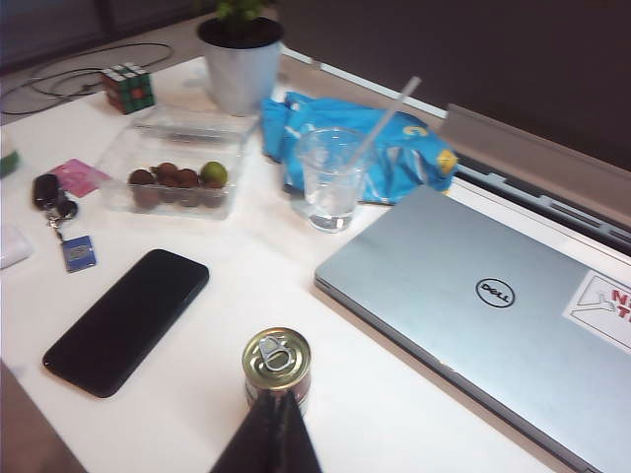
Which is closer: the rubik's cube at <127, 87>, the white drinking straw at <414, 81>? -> The white drinking straw is closer.
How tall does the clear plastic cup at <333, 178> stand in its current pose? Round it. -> I'd say 0.11 meters.
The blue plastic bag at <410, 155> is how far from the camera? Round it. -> 0.62 meters or so.
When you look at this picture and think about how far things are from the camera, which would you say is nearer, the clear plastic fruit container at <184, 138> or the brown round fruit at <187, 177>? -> That's the brown round fruit.
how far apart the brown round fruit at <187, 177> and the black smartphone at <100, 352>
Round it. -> Straight line: 0.25 meters.
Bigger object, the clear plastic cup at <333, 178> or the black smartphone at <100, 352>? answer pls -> my pick is the black smartphone
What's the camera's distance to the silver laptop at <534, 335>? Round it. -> I'd say 0.44 meters.
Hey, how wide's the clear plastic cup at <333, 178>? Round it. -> roughly 0.07 meters
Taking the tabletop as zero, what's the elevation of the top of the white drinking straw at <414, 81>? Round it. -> Its top is 0.19 meters up.
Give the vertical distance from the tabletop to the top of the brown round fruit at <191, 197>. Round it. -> It reaches 0.05 meters.
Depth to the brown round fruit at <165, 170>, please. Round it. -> Depth: 0.60 meters.
